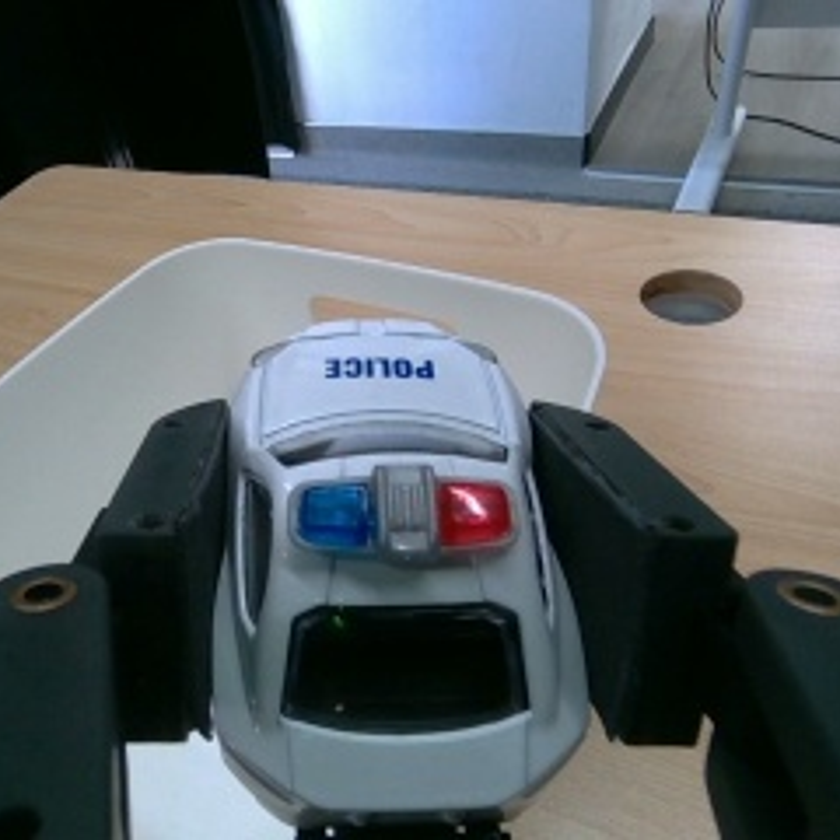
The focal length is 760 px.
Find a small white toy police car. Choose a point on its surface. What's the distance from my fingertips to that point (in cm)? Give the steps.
Where the fingertips would meet: at (373, 463), depth: about 11.2 cm
Small white toy police car: at (400, 684), depth: about 7.8 cm
Forward = object depth - fingertip depth = 7.8 - 11.2 = -3.4 cm
Right of the fingertips: about 0.0 cm
Down from the fingertips: about 2.1 cm
Distance = sqrt(forward^2 + right^2 + down^2) = sqrt((-3.4)^2 + 0.0^2 + 2.1^2) = 4.0 cm
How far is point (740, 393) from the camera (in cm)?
34.6
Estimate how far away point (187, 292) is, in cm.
34.6
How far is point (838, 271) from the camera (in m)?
0.396
